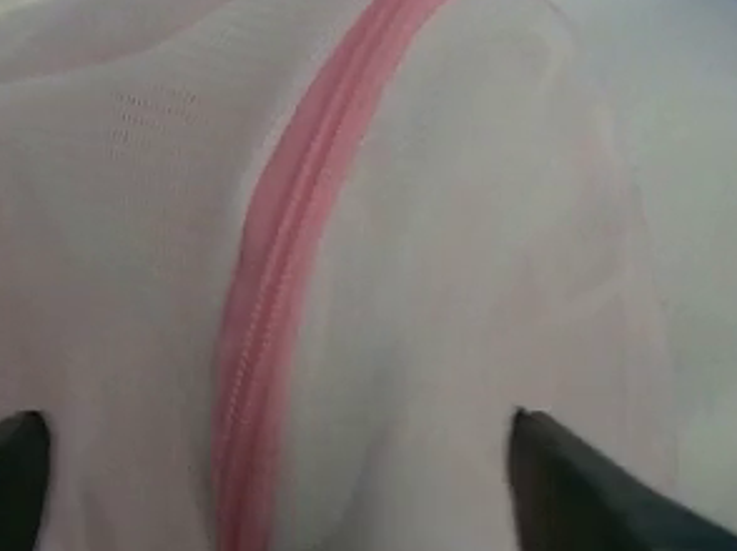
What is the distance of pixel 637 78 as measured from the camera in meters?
0.38

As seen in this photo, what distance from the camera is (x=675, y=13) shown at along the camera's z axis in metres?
0.39

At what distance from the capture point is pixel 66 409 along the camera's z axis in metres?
0.16

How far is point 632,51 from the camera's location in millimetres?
378

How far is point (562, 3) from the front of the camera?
13.99 inches

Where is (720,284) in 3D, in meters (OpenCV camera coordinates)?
(0.150, 0.004, 0.420)

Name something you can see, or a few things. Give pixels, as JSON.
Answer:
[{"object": "bag", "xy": [282, 396]}]

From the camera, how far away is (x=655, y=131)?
15.32 inches

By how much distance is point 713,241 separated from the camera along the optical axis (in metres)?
0.42

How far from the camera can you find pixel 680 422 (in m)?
0.41
